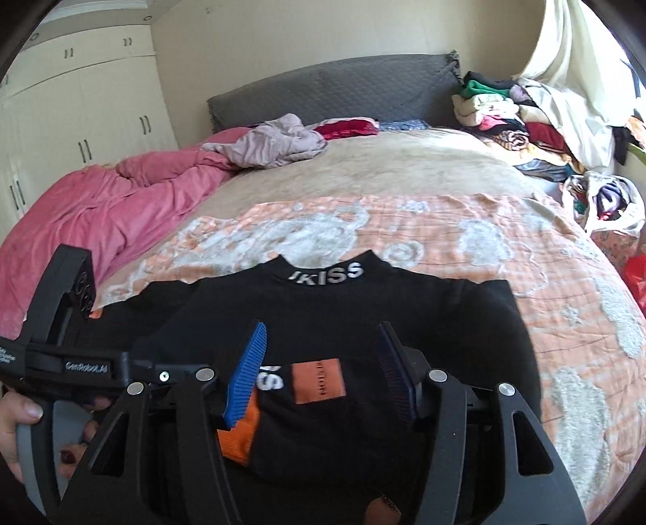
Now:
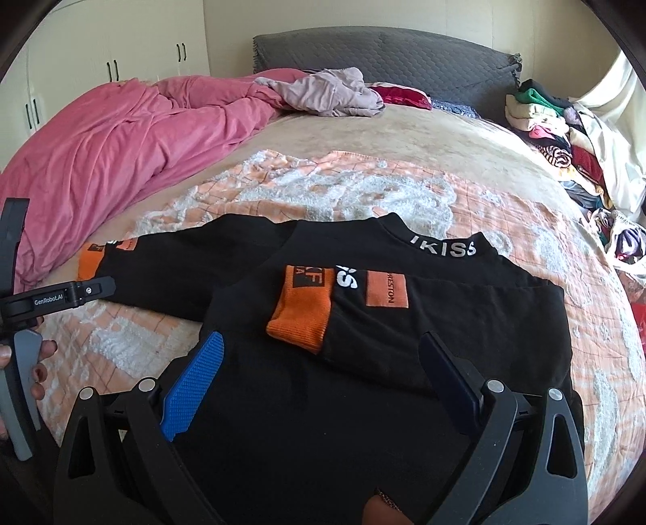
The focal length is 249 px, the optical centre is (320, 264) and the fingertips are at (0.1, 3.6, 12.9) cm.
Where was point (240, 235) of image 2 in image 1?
[157, 298]
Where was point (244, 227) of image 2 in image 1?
[160, 292]
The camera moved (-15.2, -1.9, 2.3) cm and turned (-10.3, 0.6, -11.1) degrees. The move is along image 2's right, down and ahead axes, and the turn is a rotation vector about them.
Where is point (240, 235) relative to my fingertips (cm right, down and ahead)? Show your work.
Same point in image 1: (157, 298)
Lens distortion: too large to triangulate
Depth ≈ 29.0 cm
Right of the camera ≈ -9.8 cm
Down from the camera ≈ -3.6 cm
Offset = (right, down, depth) - fingertips = (-9.8, -3.6, 29.0) - (0.1, 3.6, 12.9) = (-9.9, -7.2, 16.1) cm
Between the fingers? no
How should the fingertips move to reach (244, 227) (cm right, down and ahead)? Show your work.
Same point in image 1: (160, 292)
Lens distortion: too large to triangulate
Depth ≈ 29.7 cm
Right of the camera ≈ -9.5 cm
Down from the camera ≈ -4.6 cm
Offset = (right, down, depth) - fingertips = (-9.5, -4.6, 29.7) - (0.1, 3.6, 12.9) = (-9.6, -8.2, 16.8) cm
Between the fingers? no
